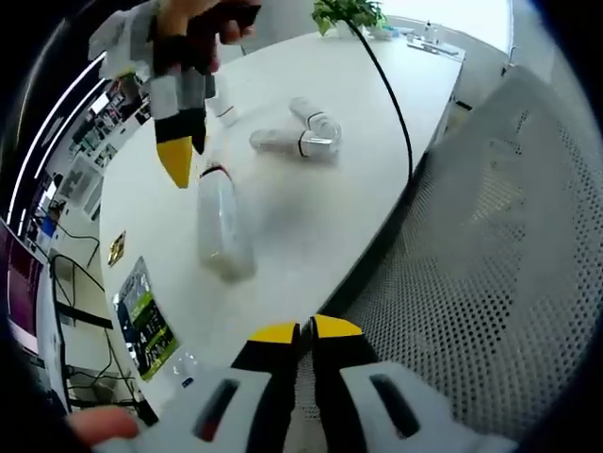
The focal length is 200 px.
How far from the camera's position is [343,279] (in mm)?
173

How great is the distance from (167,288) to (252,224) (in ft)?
0.474

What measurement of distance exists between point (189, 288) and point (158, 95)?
201 millimetres

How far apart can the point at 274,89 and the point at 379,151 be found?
336 millimetres

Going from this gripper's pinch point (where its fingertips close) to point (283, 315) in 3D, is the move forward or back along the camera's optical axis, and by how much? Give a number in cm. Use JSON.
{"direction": "forward", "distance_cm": 4.3}

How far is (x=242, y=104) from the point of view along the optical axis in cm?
39.1

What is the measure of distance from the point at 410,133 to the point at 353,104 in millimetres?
121

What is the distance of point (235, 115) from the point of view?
0.339 meters

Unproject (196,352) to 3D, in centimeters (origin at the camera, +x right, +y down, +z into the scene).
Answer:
(-11.7, 13.5, 15.9)

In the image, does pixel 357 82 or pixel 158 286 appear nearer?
pixel 158 286

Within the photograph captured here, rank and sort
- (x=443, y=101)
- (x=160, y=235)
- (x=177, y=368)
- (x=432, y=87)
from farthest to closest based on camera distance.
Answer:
(x=432, y=87) → (x=443, y=101) → (x=160, y=235) → (x=177, y=368)

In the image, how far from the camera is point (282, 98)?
0.360 meters

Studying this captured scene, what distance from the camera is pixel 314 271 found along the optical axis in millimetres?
182

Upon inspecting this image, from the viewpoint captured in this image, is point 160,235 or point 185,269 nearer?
point 185,269

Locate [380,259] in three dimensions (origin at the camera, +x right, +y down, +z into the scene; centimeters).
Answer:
(7.3, 3.1, 18.3)

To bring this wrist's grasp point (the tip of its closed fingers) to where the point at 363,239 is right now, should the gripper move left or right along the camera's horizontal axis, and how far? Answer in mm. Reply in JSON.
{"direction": "right", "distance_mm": 59}

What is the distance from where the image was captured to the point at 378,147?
0.789 feet

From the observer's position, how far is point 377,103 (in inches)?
11.63

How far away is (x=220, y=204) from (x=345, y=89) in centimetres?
34.5

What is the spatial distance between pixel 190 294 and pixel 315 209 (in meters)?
0.173

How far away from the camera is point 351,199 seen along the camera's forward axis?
0.688ft

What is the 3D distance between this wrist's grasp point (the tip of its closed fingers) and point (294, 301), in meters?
0.051

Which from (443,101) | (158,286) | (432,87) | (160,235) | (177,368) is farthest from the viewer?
(432,87)

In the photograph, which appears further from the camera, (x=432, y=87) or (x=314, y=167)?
(x=432, y=87)

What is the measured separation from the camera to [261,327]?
165mm

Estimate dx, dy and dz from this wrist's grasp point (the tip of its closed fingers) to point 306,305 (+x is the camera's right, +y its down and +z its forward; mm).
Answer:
(4, 19, 44)

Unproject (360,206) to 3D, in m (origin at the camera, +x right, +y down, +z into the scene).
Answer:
(0.058, -0.022, 0.204)
